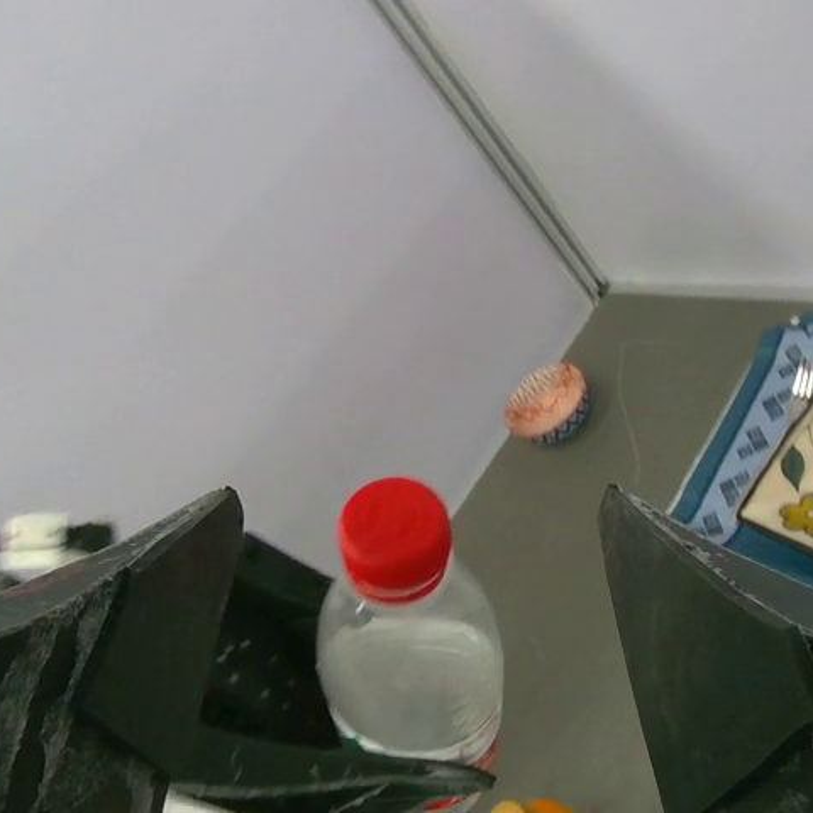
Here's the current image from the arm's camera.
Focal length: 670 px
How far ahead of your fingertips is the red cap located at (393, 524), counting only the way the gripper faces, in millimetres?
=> 13 millimetres ahead.
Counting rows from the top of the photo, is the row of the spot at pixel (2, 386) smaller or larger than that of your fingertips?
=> The row number is smaller for the spot at pixel (2, 386).
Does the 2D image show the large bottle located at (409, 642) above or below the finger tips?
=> The large bottle located at (409, 642) appears below the finger tips in the 2D image.
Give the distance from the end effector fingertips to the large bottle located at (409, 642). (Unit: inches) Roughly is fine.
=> 4 inches, roughly.
